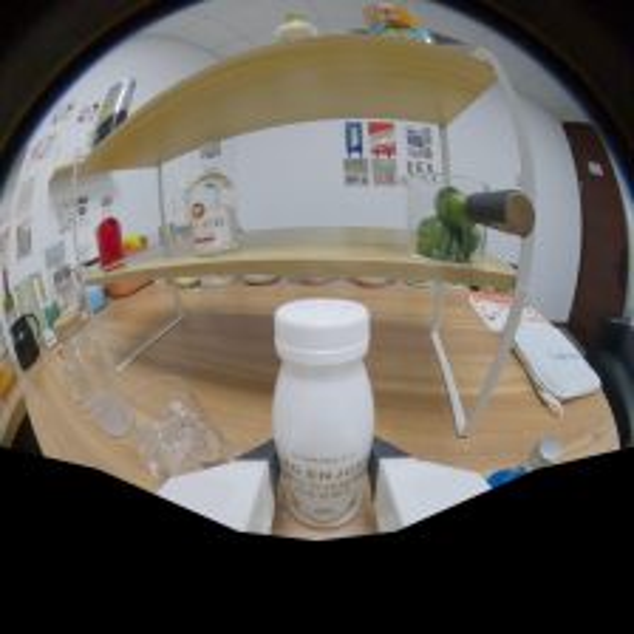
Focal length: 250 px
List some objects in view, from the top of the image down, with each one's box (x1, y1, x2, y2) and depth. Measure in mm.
1. clear glass bottle: [187, 142, 238, 258]; 159 mm
2. clear glass bowl: [402, 173, 490, 263]; 125 mm
3. green fruit jar: [416, 175, 487, 263]; 124 mm
4. black cylinder with wooden end: [464, 190, 535, 238]; 69 mm
5. clear drinking glass: [130, 376, 232, 481]; 141 mm

